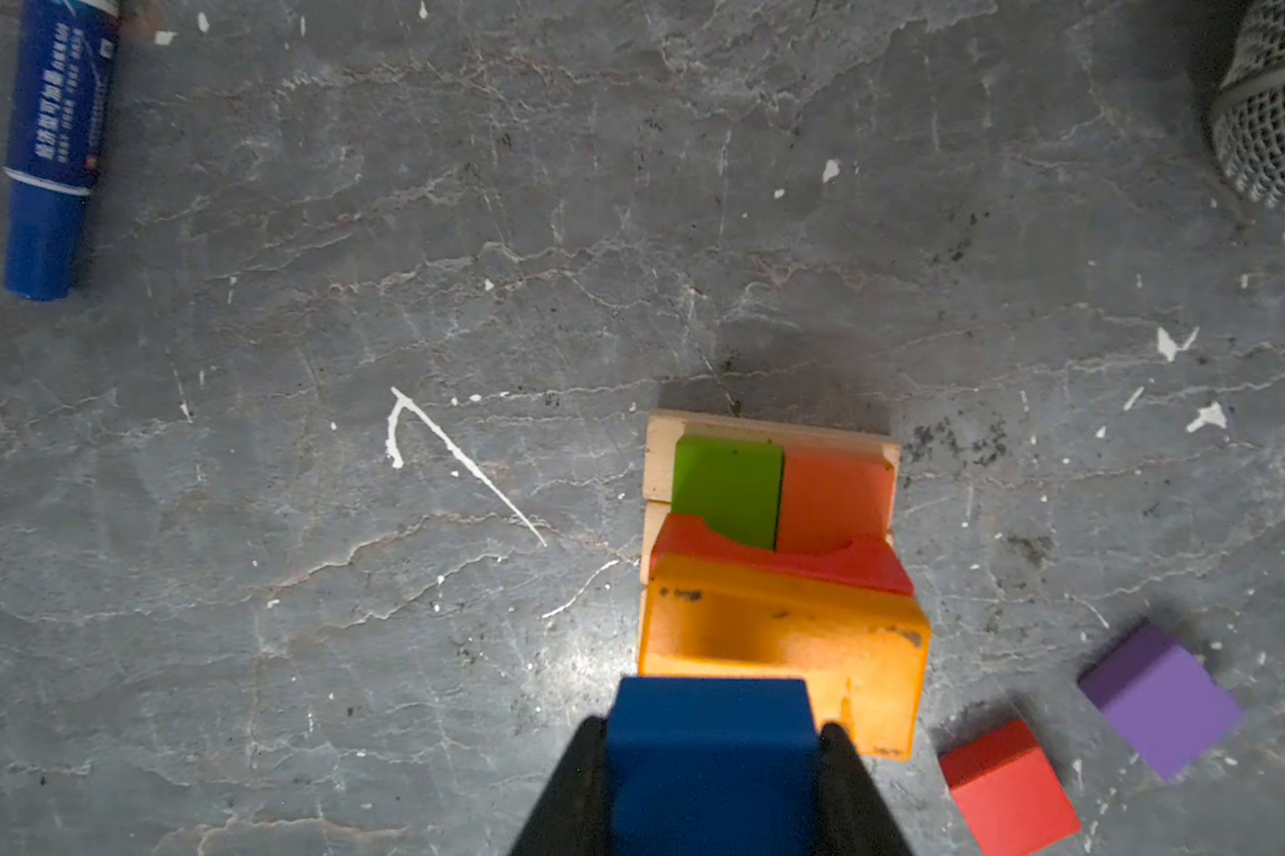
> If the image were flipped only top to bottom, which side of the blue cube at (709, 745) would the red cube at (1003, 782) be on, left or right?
right
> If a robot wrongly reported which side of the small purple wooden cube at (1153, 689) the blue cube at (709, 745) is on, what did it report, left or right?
right
